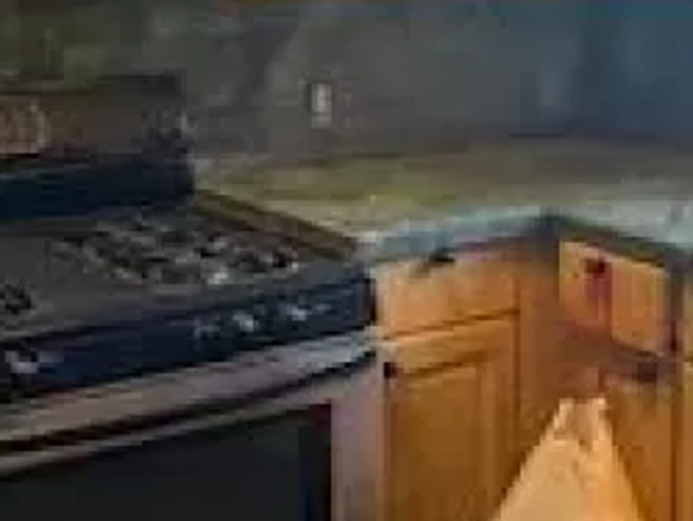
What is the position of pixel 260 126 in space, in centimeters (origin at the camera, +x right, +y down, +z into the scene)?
(-16, -25, 279)

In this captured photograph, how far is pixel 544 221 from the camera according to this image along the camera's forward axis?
2450mm

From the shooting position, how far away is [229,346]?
2110mm

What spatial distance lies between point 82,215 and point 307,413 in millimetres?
576

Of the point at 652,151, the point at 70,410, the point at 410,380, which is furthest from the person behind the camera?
the point at 652,151

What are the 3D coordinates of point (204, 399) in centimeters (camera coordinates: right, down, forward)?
(-20, 19, 210)

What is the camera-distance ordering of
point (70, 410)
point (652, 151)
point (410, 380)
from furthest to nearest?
point (652, 151), point (410, 380), point (70, 410)

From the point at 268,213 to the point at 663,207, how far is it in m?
0.65

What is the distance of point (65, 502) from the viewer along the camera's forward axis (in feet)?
6.72

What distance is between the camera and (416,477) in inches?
96.4

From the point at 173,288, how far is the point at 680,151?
1264mm

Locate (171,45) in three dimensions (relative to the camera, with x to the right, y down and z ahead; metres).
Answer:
(-0.32, -0.39, 2.66)

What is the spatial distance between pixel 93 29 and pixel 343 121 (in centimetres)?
55

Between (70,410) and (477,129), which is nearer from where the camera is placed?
(70,410)

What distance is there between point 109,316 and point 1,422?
0.20m

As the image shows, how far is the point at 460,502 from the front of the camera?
98.9 inches

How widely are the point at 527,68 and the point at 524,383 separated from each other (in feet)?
2.81

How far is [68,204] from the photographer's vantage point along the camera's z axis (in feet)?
8.26

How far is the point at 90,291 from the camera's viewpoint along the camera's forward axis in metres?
2.11

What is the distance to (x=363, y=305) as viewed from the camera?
224cm

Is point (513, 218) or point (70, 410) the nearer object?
point (70, 410)

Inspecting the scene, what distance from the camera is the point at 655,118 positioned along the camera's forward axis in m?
3.10

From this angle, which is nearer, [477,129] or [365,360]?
[365,360]
